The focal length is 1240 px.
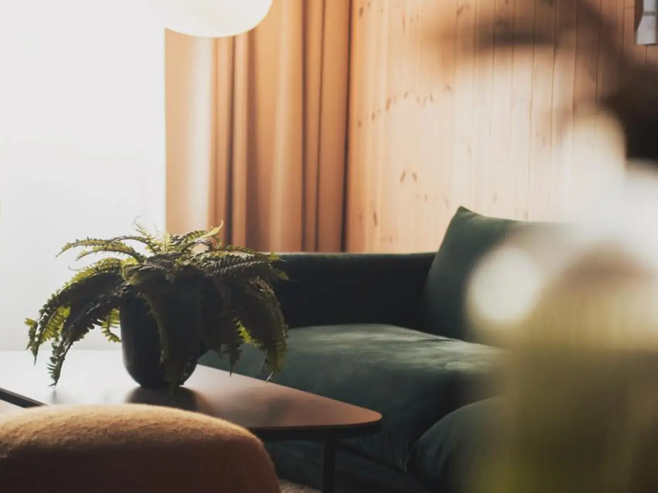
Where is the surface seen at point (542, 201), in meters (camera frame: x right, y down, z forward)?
(0.69, -0.15, 4.05)

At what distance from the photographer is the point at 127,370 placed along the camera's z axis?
2.62 meters

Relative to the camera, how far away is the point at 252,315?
2.52 meters

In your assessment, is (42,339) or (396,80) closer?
(42,339)

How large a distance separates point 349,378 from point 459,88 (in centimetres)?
161

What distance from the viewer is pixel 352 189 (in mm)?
5186

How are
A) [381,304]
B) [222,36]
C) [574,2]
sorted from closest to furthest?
[574,2], [381,304], [222,36]

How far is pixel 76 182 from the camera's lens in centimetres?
483

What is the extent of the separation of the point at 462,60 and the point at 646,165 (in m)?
0.05

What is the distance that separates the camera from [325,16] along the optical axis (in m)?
5.11

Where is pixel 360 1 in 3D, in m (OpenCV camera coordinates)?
(0.13, -1.00, 5.07)

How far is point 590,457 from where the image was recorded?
29 centimetres

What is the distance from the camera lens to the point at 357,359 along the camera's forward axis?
3.03 meters

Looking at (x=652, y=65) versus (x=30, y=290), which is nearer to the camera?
(x=652, y=65)

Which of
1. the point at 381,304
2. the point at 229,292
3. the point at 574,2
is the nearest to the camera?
the point at 574,2

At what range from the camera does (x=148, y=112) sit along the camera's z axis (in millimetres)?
4933

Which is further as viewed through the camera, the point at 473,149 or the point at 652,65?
the point at 473,149

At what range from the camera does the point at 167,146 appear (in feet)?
16.2

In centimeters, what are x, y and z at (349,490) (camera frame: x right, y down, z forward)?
(5, 61, 312)

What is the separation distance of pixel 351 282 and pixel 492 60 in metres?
3.46

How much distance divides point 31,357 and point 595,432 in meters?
2.74

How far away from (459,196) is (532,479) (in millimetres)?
4211

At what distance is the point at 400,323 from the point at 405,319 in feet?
0.06
